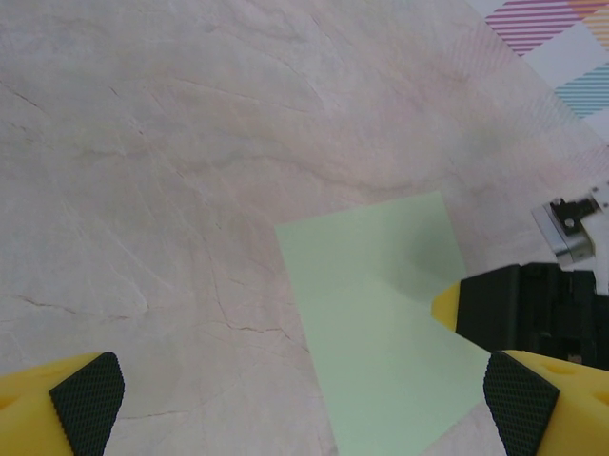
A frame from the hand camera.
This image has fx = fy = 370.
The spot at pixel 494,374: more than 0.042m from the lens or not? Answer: Yes
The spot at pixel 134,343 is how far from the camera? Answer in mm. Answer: Somewhere near 194mm.
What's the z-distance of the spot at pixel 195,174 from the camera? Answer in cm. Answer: 23.2cm or so.
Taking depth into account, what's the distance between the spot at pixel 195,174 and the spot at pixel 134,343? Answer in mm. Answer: I get 104mm.
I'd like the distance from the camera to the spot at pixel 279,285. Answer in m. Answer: 0.246m or so.
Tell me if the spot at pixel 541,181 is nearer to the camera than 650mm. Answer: Yes
